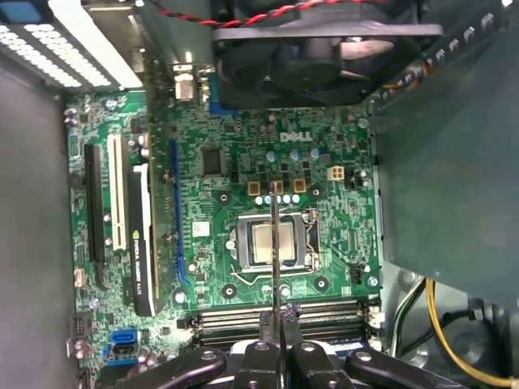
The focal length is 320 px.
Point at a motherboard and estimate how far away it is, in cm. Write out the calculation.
Position in the image: (173, 172)
Endpoints: (72, 223), (376, 220)
Size in the image = sqrt((376 - 72)**2 + (223 - 220)**2) = 304 px
Real size ~ 24.4 cm
Depth = focal length * real size / size in the image = 320 * 24.4 / 304 = 25.7 cm
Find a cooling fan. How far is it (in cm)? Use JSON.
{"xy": [323, 56], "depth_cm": 15.0}
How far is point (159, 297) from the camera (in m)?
0.18
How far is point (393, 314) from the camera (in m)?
0.28
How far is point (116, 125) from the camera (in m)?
0.25
